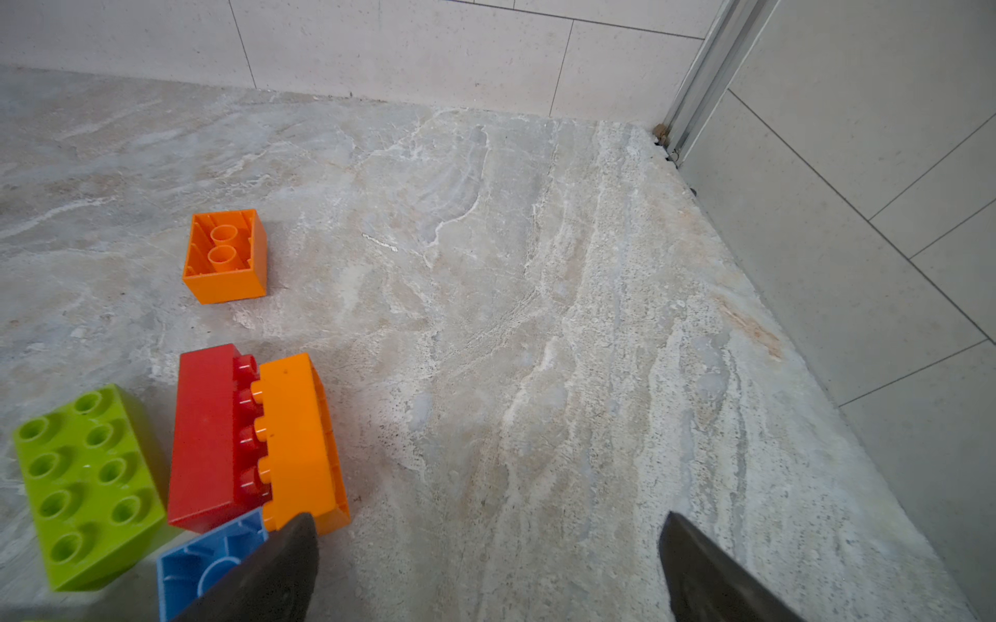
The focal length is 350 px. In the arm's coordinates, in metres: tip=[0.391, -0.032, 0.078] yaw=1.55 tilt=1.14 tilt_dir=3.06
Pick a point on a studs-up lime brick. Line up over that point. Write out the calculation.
Studs-up lime brick: at (88, 485)
Where the gripper would land: (465, 562)
Offset right in the image ~ -0.136 m
Offset up in the image ~ 0.016 m
Image right, in the arm's axes = (cos(yaw), sin(yaw)) = (cos(1.55), sin(1.55)) = (0.021, 1.000)
Image up, in the arm's axes = (-sin(yaw), cos(yaw)) = (-1.000, 0.021)
Move = offset right * image right + offset up * image up = -0.136 * (0.021, 1.000) + 0.016 * (-1.000, 0.021) = (-0.019, -0.136) m
New position = tip + move = (0.391, -0.032) + (-0.019, -0.136) = (0.372, -0.168) m
Length of the move = sqrt((-0.019)**2 + (-0.136)**2) = 0.137 m
Lined up before moving (within 0.02 m)? 0.137 >= 0.02, so no
